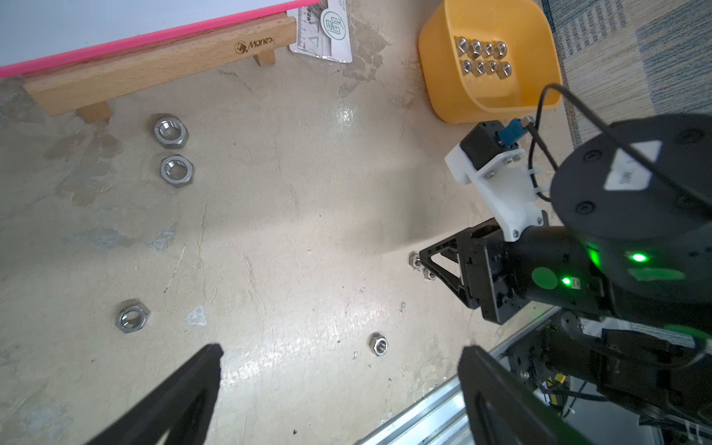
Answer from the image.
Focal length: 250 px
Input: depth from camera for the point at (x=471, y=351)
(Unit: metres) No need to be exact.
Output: 0.09
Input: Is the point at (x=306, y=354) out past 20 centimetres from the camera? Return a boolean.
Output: true
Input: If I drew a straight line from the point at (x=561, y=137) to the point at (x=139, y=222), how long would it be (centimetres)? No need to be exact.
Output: 70
